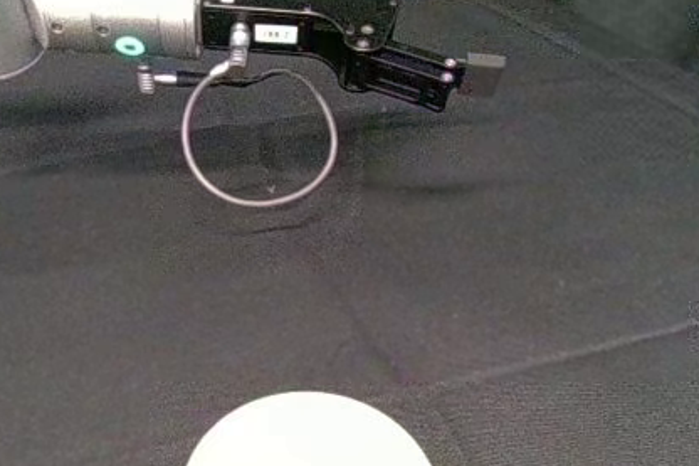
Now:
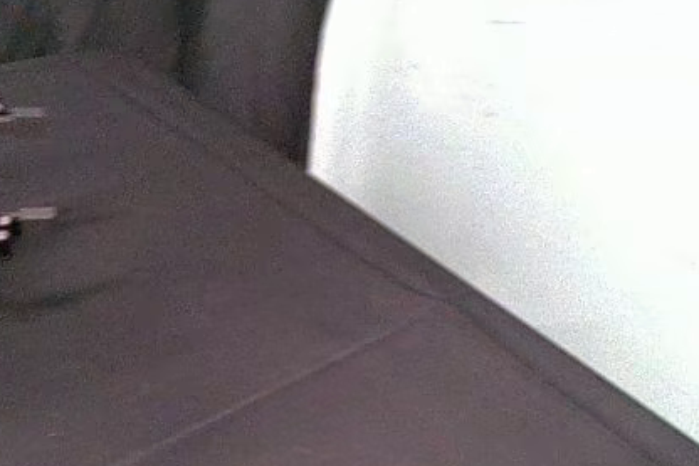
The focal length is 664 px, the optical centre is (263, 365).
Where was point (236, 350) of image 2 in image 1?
[675, 266]
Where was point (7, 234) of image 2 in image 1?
[452, 78]
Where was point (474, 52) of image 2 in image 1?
out of view
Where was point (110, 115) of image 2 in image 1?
[481, 28]
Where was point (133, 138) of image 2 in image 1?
[511, 50]
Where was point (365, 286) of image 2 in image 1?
out of view
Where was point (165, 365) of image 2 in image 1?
[586, 269]
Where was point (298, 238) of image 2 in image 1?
out of view
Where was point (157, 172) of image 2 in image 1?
[544, 82]
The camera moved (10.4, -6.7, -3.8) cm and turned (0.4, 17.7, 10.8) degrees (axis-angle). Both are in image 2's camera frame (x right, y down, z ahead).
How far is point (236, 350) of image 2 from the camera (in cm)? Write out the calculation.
Match in image 1: (675, 266)
Lens distortion: small
With the camera's turn undone = (675, 266) rotated by (-0.4, -17.7, -10.8) degrees = (410, 234)
Shift in x = 410 - 236 = 174 px
Pixels from centre = 410 - 263 = 147 px
Depth = (focal length * move right - pixels from centre * move ahead) / shift = (664 * 10.4 - 147 * (-3.8)) / 174 = (6905.6 - (-558.6)) / 174 = 7464.2 / 174 = 42.9 cm
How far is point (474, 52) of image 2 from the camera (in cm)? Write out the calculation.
Match in image 1: out of view, so can't triangulate
Depth ≈ 71.2 cm
